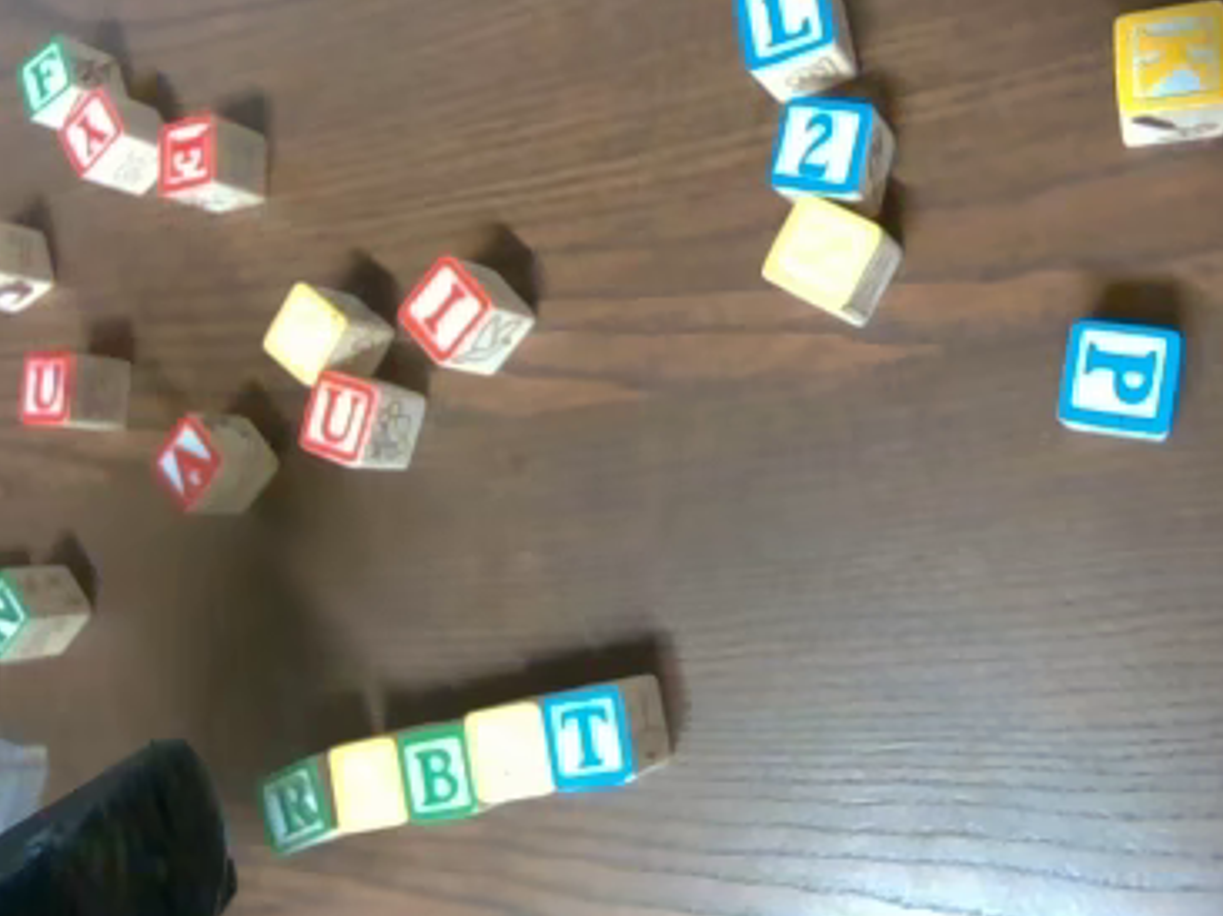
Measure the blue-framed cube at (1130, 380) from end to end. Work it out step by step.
Actual size ≈ 3.1 cm
Opposite edges: (1063, 371), (1178, 387)
Size in pixels = √((1178 − 1063)² + (387 − 371)²) = 116 px
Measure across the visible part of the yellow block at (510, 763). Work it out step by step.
Actual size ≈ 3.0 cm
Opposite edges: (499, 706), (518, 798)
Size in pixels = √((518 − 499)² + (798 − 706)²) = 94 px
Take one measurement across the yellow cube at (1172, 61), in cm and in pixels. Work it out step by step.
Actual size ≈ 3.7 cm
Opposite edges: (1168, 8), (1179, 138)
Size in pixels = √((1179 − 1168)² + (138 − 8)²) = 130 px
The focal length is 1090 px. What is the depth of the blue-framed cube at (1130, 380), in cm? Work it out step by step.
Distance = focal length × actual size ÷ size in pixels = 1090 × 3.1 ÷ 116 = 29.1 cm
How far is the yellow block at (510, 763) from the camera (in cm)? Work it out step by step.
Distance = focal length × actual size ÷ size in pixels = 1090 × 3.0 ÷ 94 = 34.8 cm
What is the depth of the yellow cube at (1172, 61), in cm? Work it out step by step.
Distance = focal length × actual size ÷ size in pixels = 1090 × 3.7 ÷ 130 = 31.0 cm
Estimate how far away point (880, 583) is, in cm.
35.2
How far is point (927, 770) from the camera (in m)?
0.341
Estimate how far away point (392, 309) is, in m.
0.436
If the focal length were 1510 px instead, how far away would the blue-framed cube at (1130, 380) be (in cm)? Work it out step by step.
Distance = focal length × actual size ÷ size in pixels = 1510 × 3.1 ÷ 116 = 40.4 cm
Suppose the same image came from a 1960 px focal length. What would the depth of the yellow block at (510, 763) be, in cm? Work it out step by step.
Distance = focal length × actual size ÷ size in pixels = 1960 × 3.0 ÷ 94 = 62.6 cm
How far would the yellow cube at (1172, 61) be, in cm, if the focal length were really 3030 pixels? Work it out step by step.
Distance = focal length × actual size ÷ size in pixels = 3030 × 3.7 ÷ 130 = 86.2 cm
